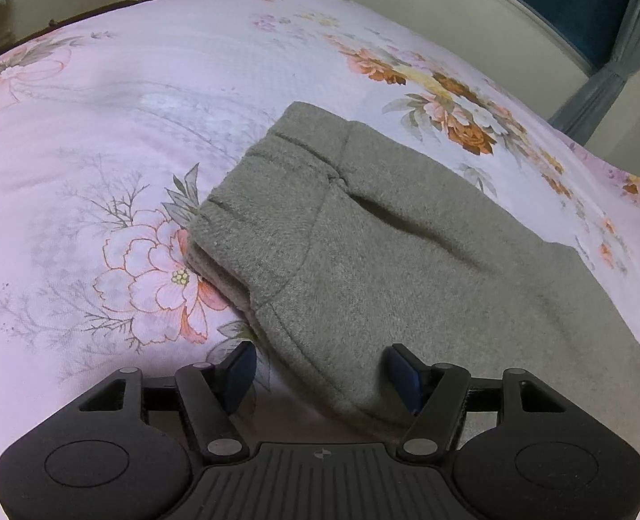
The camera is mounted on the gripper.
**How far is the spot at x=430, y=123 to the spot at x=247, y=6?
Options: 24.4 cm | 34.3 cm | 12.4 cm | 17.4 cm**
34.3 cm

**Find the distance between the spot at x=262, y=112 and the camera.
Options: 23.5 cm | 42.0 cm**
23.5 cm

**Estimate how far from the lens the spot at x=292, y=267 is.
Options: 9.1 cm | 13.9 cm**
13.9 cm

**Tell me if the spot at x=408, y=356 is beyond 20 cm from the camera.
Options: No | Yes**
No

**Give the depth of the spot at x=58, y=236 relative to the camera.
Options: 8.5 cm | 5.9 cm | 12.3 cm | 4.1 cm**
12.3 cm

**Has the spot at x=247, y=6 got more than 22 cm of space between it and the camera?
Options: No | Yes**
Yes

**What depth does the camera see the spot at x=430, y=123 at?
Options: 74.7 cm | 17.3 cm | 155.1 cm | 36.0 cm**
36.0 cm

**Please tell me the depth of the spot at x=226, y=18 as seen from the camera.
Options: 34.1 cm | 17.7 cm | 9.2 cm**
34.1 cm

